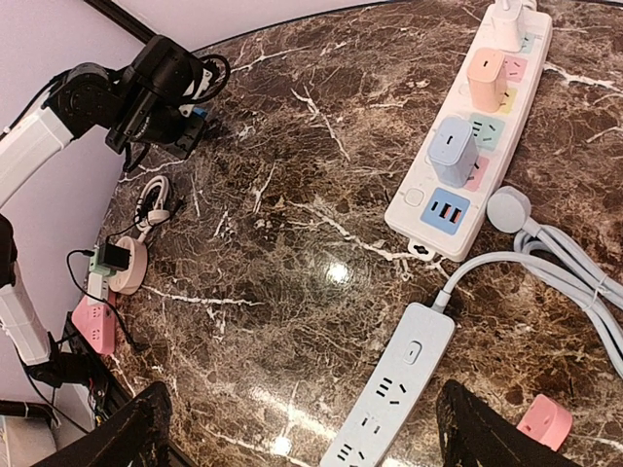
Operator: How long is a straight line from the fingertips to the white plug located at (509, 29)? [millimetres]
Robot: Roughly 347 millimetres
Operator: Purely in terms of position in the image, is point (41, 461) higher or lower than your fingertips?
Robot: Lower
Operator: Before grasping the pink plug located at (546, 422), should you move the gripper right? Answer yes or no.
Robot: Yes
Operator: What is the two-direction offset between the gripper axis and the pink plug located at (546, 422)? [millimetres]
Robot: 162 millimetres right, 93 millimetres down
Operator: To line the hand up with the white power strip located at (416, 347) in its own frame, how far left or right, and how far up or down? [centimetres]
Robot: 8.8 centimetres right, 9.8 centimetres down
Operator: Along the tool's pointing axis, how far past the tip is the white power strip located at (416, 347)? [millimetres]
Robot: Roughly 118 millimetres
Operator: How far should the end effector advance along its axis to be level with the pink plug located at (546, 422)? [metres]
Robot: Roughly 0.025 metres
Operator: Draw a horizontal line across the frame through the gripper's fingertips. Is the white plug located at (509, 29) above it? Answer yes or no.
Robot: Yes
